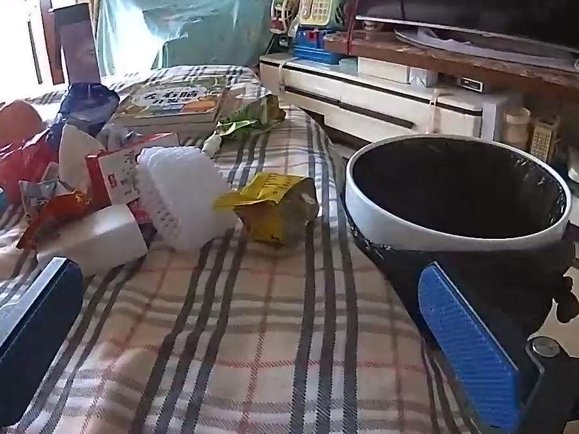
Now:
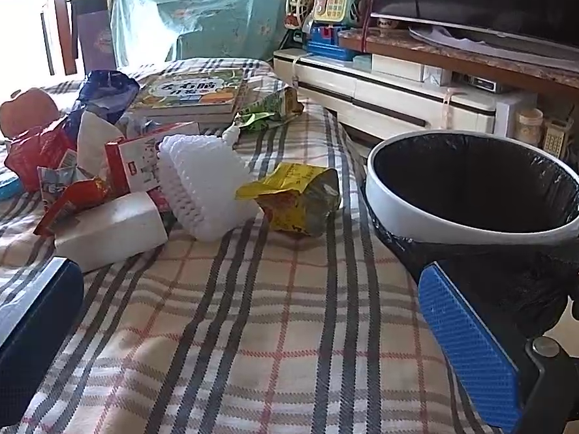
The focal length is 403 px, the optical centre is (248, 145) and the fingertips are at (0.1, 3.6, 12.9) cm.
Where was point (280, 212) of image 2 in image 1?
[259, 222]
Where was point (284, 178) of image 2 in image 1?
[261, 188]
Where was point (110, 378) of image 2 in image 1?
[91, 389]
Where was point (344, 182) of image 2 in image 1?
[323, 190]
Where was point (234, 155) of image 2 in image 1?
[212, 166]
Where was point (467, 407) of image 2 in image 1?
[457, 411]
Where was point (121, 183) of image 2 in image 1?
[102, 195]
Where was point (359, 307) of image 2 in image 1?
[337, 317]
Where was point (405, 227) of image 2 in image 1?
[384, 235]
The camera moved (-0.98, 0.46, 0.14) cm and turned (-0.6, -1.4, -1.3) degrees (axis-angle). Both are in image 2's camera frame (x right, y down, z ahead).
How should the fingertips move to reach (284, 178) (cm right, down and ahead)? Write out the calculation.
Same point in image 1: (261, 188)
Lens distortion: small
Without the rotation = (261, 188) rotated by (0.6, 1.4, 1.3) degrees = (270, 184)
Parallax in x = 270 - 284 = -14 px
Pixels from centre = 270 - 248 = 22 px
Depth = (focal length * move right - pixels from centre * move ahead) / parallax = (403 * (-0.98) - 22 * 0.14) / (-14) = (-394.94 - 3.08) / (-14) = -398.02 / (-14) = 28.4 cm
Right of the camera = (x - centre x) * depth / focal length = (284 - 248) * 28.4 / 403 = 2.5 cm
Down from the camera = (y - centre y) * depth / focal length = (178 - 145) * 28.4 / 403 = 2.3 cm
From the fingertips = (right, down, depth) - fingertips = (2.5, 2.3, 28.4) - (0.1, 3.6, 12.9) = (2.4, -1.3, 15.5) cm
Would the fingertips close on that exact spot? no
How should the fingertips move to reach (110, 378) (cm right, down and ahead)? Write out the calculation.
Same point in image 1: (91, 389)
Lens distortion: too large to triangulate
Estimated depth: about 17.6 cm
Right of the camera: about -7.2 cm
Down from the camera: about 12.2 cm
From the fingertips = (right, down, depth) - fingertips = (-7.2, 12.2, 17.6) - (0.1, 3.6, 12.9) = (-7.3, 8.6, 4.7) cm
Would the fingertips close on that exact spot? no
